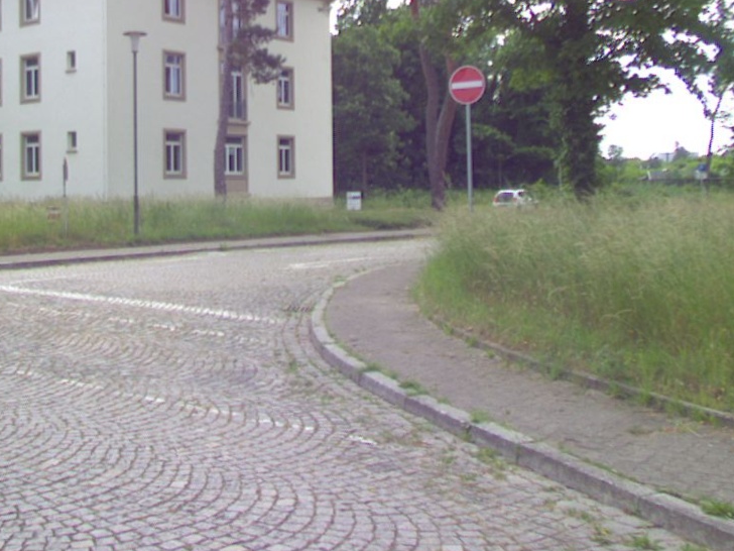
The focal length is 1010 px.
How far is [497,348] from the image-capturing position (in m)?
9.37

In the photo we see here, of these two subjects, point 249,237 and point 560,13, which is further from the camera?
point 249,237

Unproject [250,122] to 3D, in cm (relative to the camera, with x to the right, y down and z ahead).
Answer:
(-581, -737, 4949)

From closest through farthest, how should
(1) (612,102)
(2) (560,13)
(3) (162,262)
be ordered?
(1) (612,102) < (3) (162,262) < (2) (560,13)

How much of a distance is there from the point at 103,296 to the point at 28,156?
33.5 metres

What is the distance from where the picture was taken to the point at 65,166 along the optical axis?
43.1m

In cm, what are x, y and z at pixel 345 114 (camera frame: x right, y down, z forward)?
(-180, -1224, 7874)

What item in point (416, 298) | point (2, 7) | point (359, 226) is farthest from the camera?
point (2, 7)

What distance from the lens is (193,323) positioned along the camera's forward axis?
11.8 m

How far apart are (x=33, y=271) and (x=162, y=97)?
88.2ft

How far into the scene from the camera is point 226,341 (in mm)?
10661

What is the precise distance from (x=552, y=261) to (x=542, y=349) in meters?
1.90

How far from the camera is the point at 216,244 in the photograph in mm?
26632

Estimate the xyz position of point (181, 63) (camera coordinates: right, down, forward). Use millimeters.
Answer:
(-8533, -9504, 45269)

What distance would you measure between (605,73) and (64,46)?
3018cm

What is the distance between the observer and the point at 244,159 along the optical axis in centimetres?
4945

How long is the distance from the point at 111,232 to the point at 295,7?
29.7 metres

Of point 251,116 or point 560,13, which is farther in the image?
point 251,116

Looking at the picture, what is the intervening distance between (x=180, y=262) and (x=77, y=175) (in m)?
24.1

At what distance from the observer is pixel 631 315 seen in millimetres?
8366

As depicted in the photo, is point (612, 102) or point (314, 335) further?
point (612, 102)

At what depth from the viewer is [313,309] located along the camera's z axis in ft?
41.6

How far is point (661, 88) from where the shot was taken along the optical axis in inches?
811
